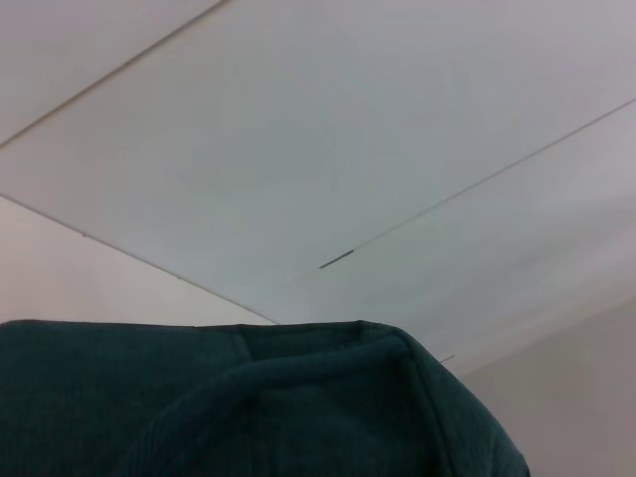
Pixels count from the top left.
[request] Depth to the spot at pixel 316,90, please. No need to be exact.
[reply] The spot at pixel 316,90 sits about 0.42 m away.
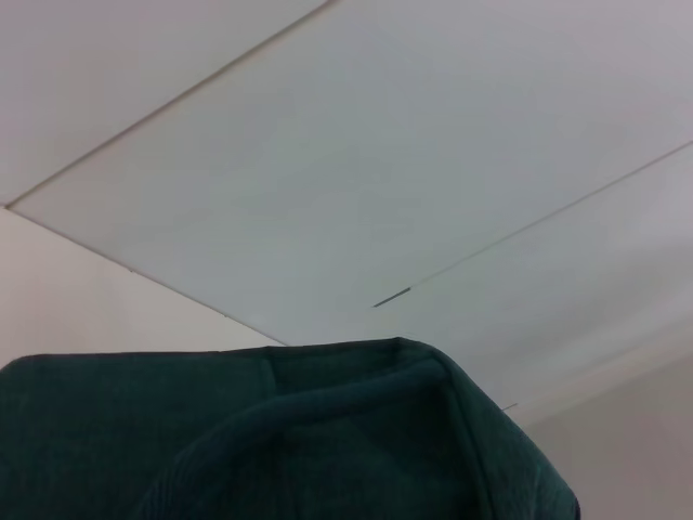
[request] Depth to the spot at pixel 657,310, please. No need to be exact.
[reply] The spot at pixel 657,310 sits about 1.06 m away.
